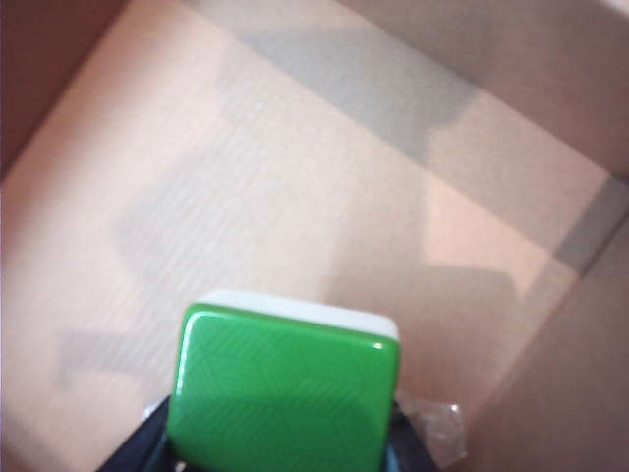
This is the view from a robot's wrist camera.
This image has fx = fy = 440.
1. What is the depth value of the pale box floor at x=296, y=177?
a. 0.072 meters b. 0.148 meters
b.
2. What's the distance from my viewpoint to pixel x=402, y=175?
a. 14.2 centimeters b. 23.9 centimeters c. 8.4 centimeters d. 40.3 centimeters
a.
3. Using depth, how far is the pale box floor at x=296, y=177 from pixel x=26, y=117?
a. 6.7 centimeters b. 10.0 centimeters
b.
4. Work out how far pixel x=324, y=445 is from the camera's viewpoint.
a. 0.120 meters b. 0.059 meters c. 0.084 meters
c.
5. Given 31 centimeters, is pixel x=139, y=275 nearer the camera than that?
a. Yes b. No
a.
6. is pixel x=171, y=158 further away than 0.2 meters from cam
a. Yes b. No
b.
